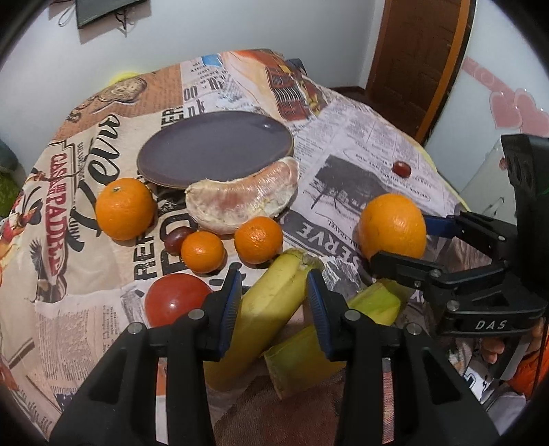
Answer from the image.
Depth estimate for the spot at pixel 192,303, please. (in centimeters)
11.0
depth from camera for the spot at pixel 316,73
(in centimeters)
143.7
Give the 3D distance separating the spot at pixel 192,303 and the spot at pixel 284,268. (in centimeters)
6.1
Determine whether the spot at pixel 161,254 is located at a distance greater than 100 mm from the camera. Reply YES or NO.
YES
